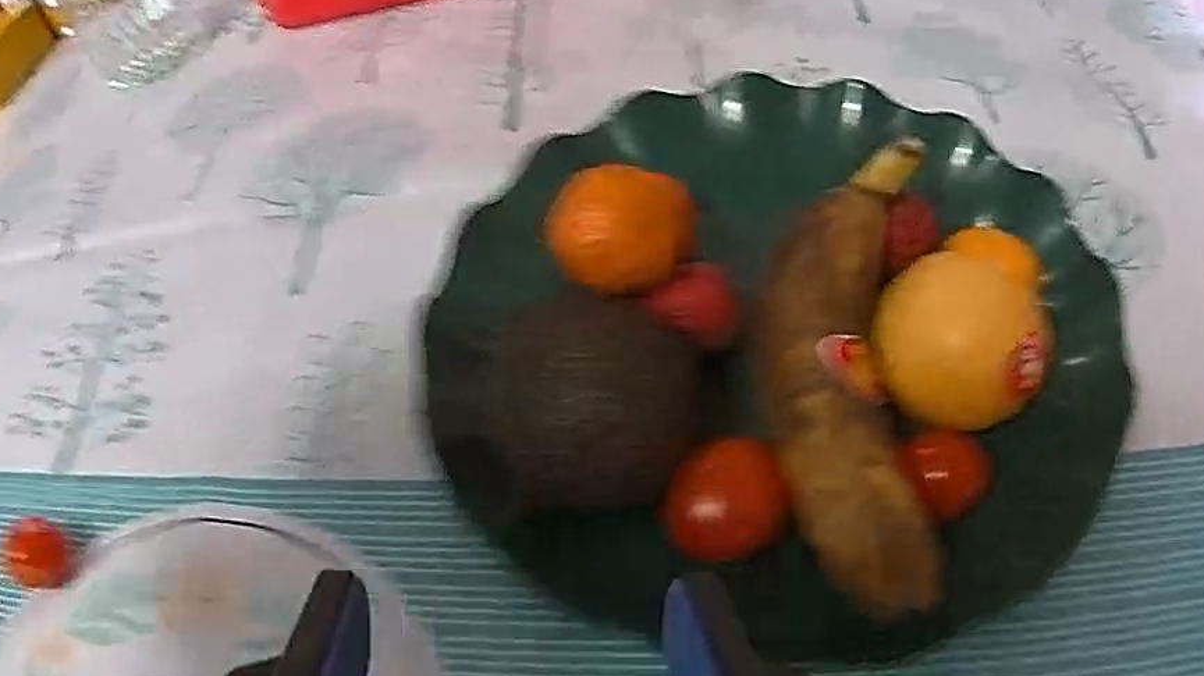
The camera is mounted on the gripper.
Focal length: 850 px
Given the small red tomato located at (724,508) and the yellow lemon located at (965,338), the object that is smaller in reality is the small red tomato.
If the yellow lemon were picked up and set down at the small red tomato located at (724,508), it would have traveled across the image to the left.
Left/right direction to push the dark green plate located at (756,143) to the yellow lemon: right.
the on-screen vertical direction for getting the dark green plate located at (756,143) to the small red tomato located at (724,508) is down
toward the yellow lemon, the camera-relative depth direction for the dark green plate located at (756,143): closer
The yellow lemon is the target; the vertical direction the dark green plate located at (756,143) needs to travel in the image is down.
